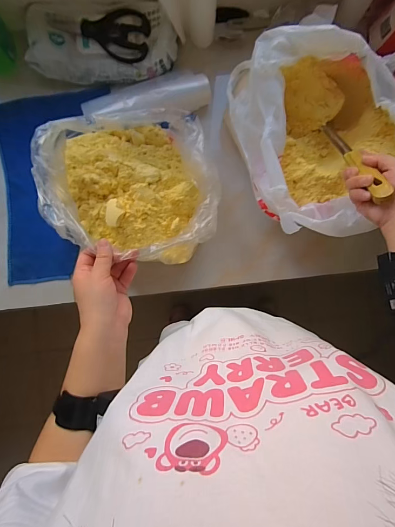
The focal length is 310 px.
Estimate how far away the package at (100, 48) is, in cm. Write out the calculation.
Edges: (27, 40), (177, 40)
Real size: about 28.9 cm
Size in pixels = 177 - 27 = 150 px
Distance from the camera = focal length * real size / size in pixels = 310 * 28.9 / 150 = 59.7 cm
